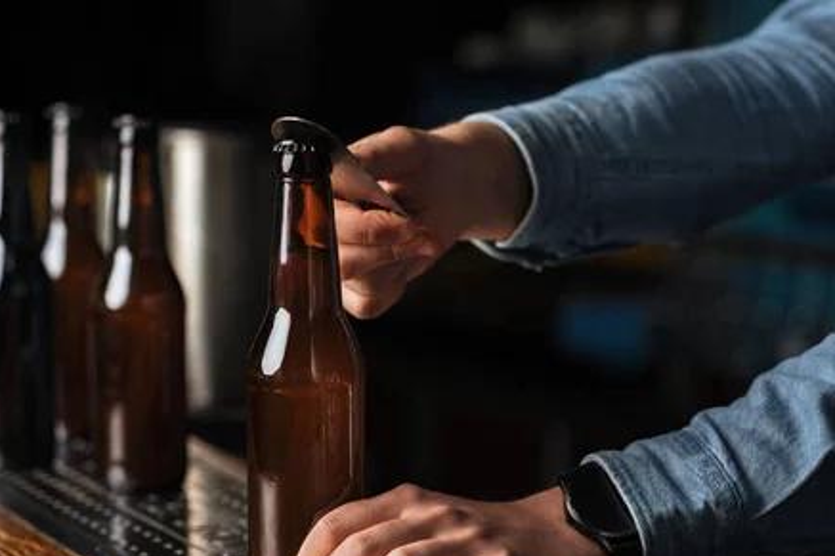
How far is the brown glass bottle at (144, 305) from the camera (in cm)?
126.0
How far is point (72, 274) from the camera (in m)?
1.451
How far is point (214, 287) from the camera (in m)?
1.754
